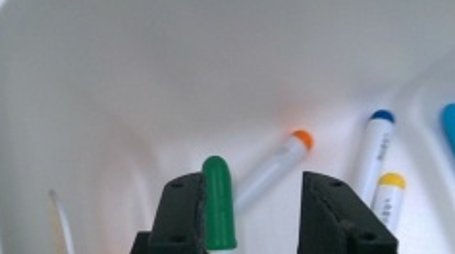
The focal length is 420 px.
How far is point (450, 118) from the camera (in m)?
0.260
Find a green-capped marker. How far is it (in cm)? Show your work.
Position in the image: (222, 241)
Endpoints: (214, 156), (221, 248)
Apparent size = √((221 - 214)² + (248 - 156)²) = 92 px
Physical size ≈ 5.2 cm
Distance = focal length × physical size / apparent size = 420 × 5.2 / 92 = 23.7 cm
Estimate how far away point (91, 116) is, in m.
0.167
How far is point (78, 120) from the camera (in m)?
0.157
